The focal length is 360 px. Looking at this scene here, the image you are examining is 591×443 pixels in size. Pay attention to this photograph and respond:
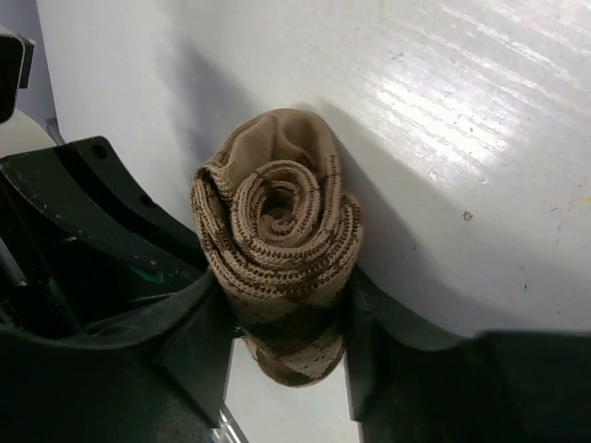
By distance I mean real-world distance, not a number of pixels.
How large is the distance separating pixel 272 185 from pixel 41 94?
21.52 inches

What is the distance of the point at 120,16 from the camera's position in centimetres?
24.8

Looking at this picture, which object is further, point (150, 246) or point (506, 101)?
point (150, 246)

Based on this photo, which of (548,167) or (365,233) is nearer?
(548,167)

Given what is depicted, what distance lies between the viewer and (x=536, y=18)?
0.267 ft

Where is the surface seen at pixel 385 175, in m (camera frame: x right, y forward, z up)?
(0.028, 0.124, 0.015)

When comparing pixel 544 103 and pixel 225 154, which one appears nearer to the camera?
pixel 544 103

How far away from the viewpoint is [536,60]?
84 mm

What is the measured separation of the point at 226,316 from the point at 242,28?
121mm

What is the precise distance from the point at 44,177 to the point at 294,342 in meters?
0.12

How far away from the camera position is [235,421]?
1.014 ft

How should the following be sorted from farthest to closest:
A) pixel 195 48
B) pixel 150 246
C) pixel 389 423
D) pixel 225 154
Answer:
pixel 195 48 → pixel 150 246 → pixel 225 154 → pixel 389 423

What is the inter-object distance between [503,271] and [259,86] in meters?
0.12

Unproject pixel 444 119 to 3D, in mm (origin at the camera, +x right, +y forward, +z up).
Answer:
(41, 103, 29)

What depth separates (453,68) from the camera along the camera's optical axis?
9.8 cm

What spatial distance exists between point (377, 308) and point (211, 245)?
55 mm

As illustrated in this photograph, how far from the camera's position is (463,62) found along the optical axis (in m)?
0.10

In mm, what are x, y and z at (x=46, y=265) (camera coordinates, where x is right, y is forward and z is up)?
(-106, 148, -19)

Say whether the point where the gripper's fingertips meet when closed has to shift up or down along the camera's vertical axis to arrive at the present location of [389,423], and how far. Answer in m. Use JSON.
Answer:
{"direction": "down", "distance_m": 0.022}

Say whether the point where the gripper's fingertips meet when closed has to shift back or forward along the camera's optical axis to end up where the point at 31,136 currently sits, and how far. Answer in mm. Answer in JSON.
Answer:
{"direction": "forward", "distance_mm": 21}

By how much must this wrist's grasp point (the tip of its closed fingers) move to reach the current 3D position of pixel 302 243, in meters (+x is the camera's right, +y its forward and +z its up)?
(0.005, -0.038, 0.011)

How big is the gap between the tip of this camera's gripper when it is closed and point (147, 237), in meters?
0.07

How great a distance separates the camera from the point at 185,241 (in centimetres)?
16.8

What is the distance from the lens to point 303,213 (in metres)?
0.11

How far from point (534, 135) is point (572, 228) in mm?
25

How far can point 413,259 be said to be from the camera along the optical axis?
12.6 centimetres

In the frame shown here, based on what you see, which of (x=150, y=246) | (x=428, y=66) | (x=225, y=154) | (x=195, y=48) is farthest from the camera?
(x=195, y=48)
